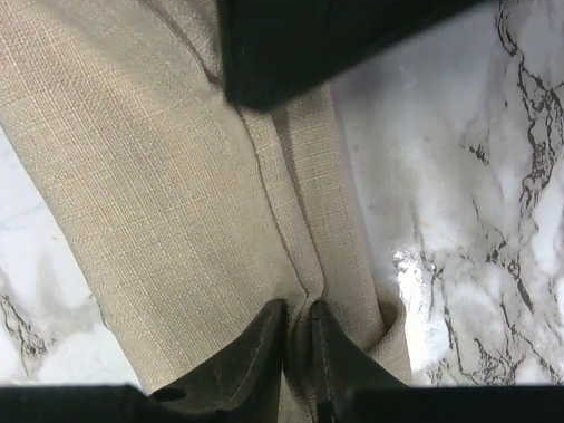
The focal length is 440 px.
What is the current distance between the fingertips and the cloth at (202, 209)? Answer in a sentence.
The straight-line distance between the gripper tips and the cloth is 4.6cm.
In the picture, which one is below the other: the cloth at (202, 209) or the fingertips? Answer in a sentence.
The fingertips appear below the cloth at (202, 209) in the picture.
